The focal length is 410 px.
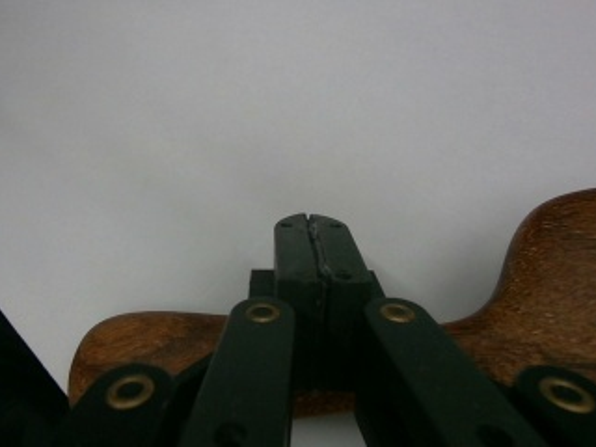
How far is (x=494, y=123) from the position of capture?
0.151 metres

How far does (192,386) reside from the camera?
0.062 m

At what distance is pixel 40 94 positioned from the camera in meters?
0.161

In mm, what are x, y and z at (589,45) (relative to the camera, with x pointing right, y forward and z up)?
(116, 168, 71)

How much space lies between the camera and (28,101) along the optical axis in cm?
15.9

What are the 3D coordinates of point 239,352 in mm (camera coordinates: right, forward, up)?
(-9, 60, -19)

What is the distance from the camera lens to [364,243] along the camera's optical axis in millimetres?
130

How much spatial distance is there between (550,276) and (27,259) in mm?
146

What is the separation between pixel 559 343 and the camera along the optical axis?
7.7cm

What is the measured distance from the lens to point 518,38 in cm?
17.1

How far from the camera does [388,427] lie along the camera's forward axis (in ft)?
0.209

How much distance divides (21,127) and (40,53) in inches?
1.68

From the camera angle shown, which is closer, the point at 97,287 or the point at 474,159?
the point at 97,287

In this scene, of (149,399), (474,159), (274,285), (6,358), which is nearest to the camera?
(149,399)

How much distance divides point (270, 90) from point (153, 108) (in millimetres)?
47

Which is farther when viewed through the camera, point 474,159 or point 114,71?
point 114,71

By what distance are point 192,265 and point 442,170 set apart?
0.295 ft

